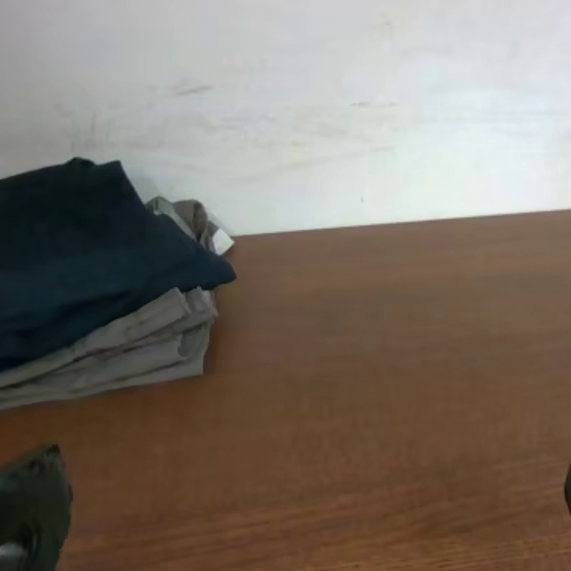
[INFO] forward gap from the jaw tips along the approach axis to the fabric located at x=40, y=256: 13.4 in.
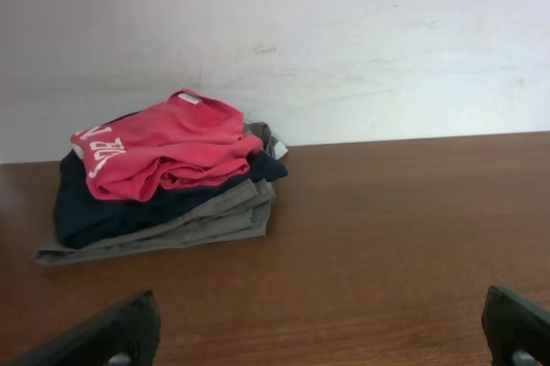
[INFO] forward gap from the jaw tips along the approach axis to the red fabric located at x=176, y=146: 11.8 in.
